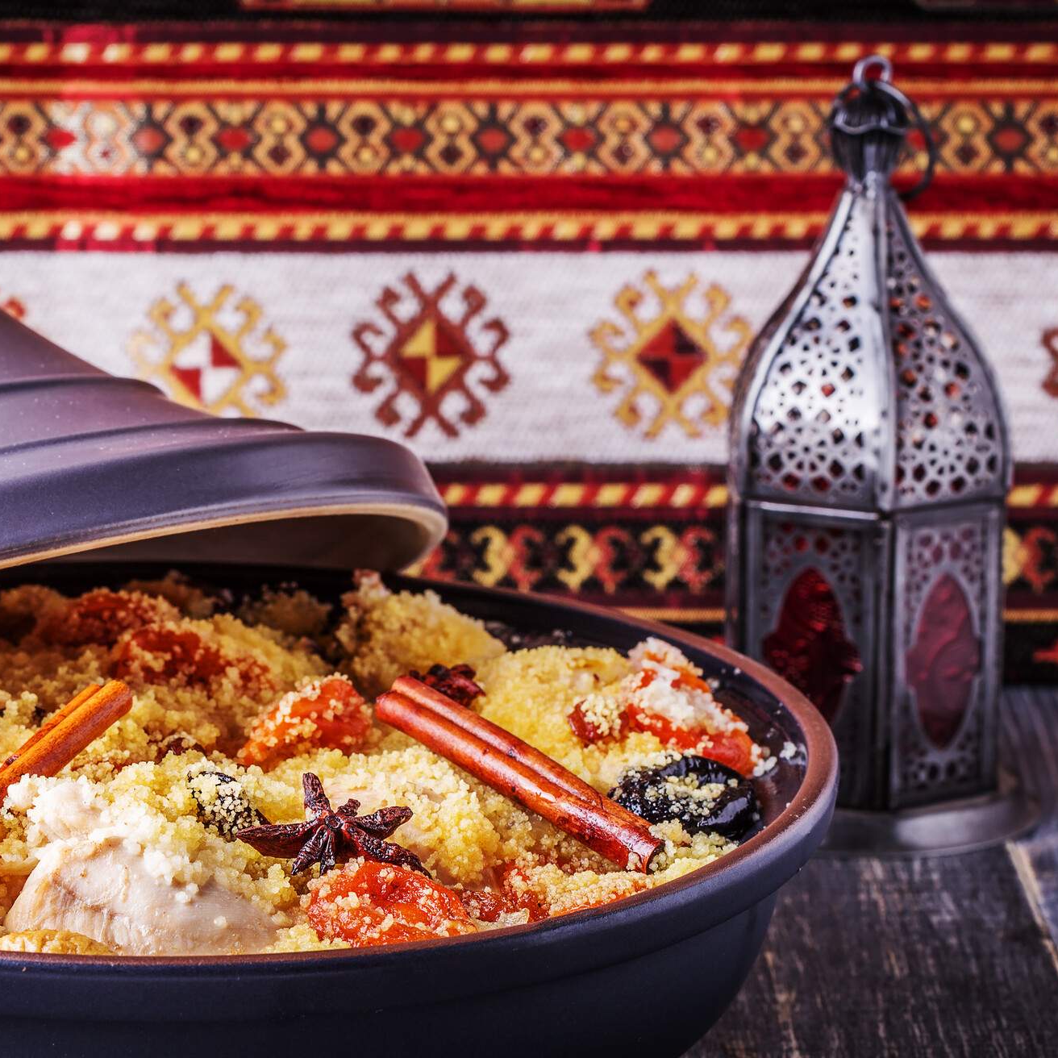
* **the cooked chicken piece located at (127, 888) z-depth:** 52.5 cm
* **the spice located at (517, 772) depth (from camera):** 59.0 cm
* **farther target (the dried apricot located at (384, 906), point (793, 93)):** point (793, 93)
